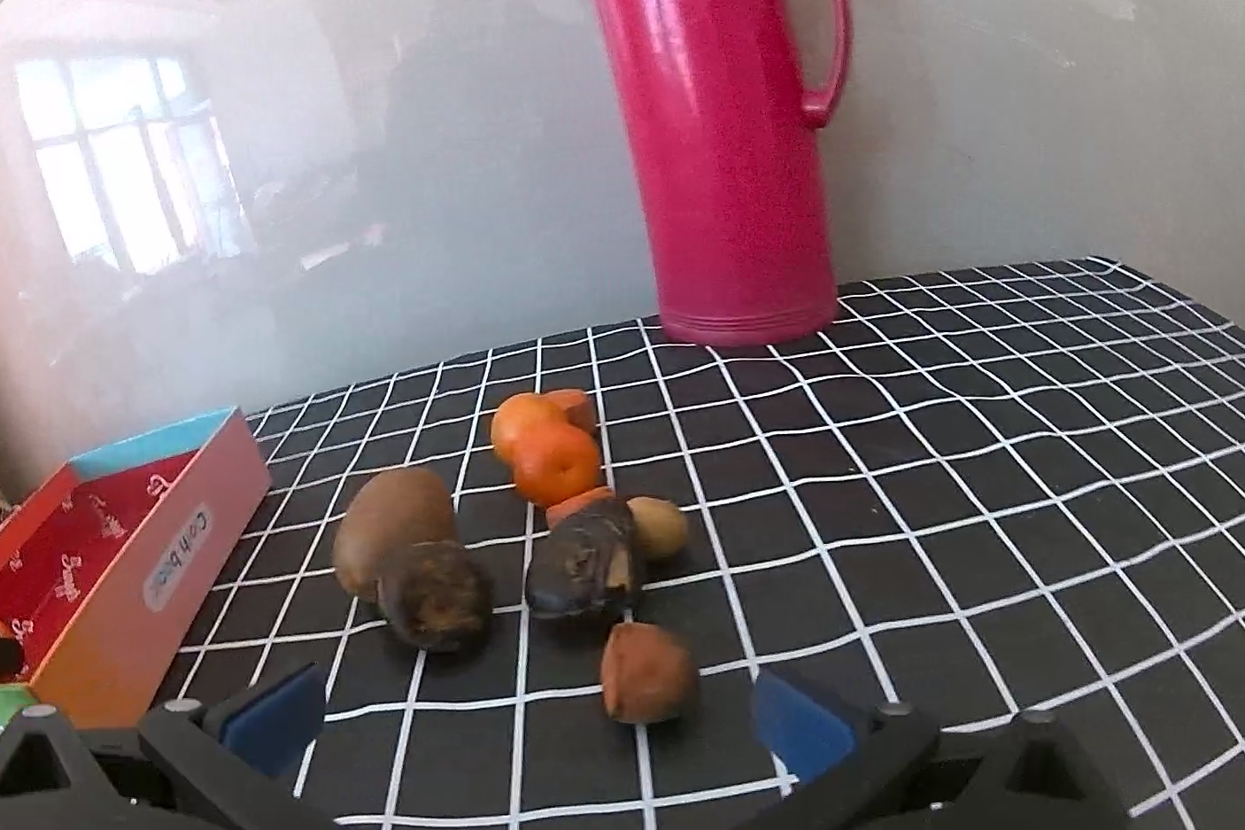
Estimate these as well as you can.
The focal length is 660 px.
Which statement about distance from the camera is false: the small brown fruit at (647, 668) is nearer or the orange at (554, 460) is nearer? the orange is nearer
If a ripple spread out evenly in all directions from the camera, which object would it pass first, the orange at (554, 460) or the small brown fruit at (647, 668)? the small brown fruit
